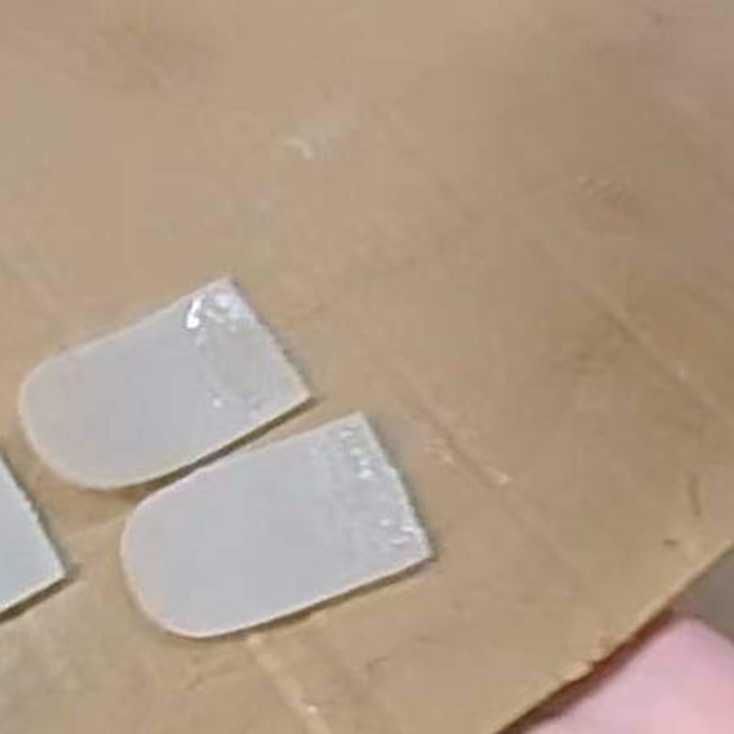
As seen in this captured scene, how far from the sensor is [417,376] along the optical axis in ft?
0.857

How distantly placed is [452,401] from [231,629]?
6.4 cm

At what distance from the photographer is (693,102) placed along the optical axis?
0.302 m

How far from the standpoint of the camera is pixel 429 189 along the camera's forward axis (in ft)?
0.932

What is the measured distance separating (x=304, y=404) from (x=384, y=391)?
0.64 inches

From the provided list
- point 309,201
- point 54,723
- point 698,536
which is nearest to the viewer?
point 54,723

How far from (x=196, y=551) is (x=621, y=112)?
0.139m

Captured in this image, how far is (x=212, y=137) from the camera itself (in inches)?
11.25

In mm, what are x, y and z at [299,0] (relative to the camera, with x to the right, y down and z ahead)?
(-16, -83, 305)

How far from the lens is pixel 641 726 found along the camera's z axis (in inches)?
9.19

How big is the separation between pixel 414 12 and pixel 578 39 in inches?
1.47

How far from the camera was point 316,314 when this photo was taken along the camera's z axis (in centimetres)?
26.6

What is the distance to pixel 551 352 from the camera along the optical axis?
266mm

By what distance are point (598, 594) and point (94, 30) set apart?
0.538ft

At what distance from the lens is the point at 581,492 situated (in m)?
0.250

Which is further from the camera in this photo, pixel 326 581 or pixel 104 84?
pixel 104 84

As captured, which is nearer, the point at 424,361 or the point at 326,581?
the point at 326,581

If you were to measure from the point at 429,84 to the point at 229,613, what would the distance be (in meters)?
0.131

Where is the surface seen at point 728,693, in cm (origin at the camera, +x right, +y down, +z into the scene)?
(6.4, 5.9, 24.0)

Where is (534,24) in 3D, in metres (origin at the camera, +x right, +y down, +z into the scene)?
(0.038, -0.078, 0.311)

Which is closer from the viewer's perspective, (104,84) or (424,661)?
(424,661)

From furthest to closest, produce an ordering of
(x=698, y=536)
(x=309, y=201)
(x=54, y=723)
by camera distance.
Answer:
(x=309, y=201)
(x=698, y=536)
(x=54, y=723)

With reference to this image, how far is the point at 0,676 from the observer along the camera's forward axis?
22.5 centimetres
